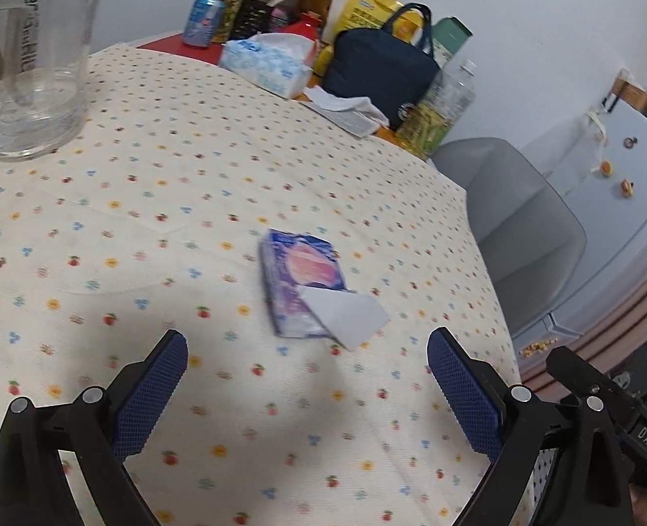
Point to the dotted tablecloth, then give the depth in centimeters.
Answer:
(158, 178), 21.1 centimeters

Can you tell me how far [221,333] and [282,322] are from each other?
1.46 inches

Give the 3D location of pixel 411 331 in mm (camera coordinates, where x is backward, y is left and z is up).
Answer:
(-247, -75, -58)

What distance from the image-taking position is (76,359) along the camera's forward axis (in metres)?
0.112

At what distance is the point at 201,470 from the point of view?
114 millimetres

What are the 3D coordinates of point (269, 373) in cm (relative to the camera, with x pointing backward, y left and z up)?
(-16.7, 3.1, -6.5)

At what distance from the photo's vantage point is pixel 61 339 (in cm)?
11.1

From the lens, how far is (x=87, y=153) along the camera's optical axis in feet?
0.610

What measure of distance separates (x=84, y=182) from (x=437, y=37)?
0.912 meters

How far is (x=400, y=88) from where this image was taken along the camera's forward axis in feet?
1.749

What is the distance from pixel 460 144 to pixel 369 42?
0.354 meters

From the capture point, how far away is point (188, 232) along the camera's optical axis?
7.78 inches

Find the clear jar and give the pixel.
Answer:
(38, 45)

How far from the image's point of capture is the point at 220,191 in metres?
0.237

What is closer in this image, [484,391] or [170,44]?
[484,391]

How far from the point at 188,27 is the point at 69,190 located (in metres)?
0.484

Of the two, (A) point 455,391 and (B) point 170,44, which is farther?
(B) point 170,44

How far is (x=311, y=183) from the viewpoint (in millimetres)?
309

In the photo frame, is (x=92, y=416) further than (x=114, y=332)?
No
